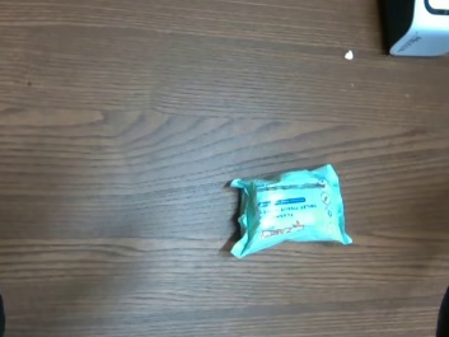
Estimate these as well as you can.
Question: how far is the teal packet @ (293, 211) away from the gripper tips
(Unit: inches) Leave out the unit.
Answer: 12.1

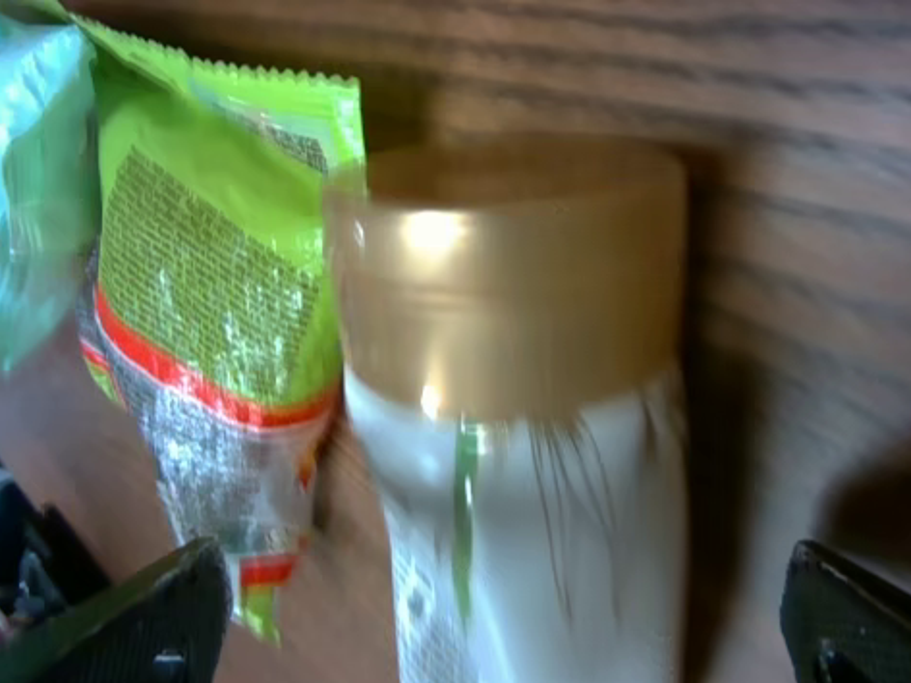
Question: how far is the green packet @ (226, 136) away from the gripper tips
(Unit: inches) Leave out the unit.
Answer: 4.1

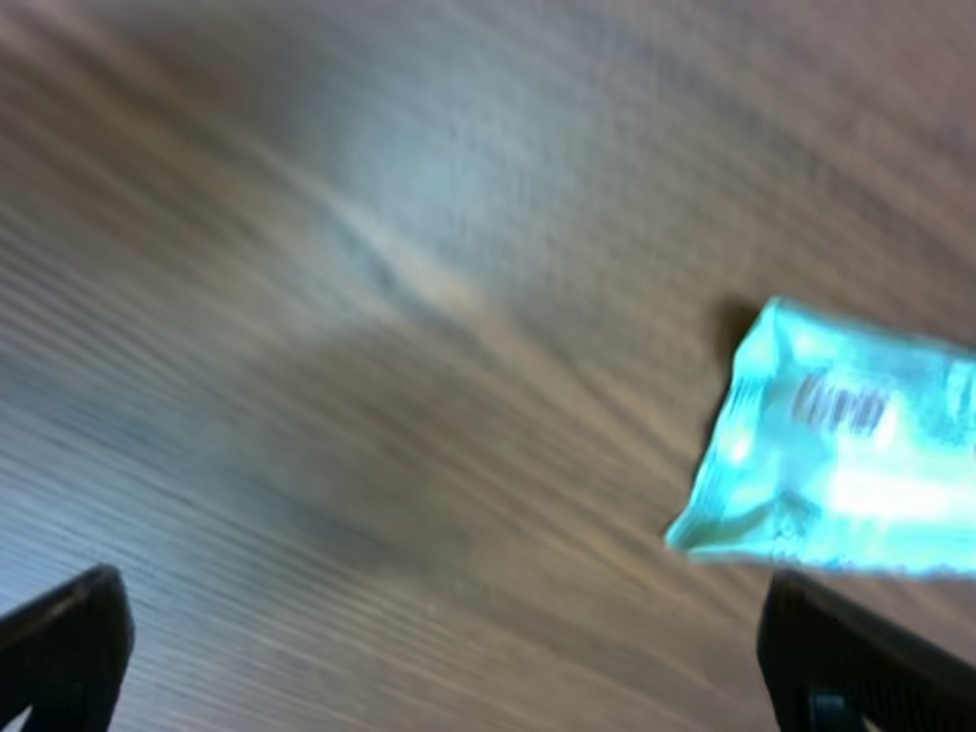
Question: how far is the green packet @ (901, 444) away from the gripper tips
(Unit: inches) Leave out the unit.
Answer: 7.6

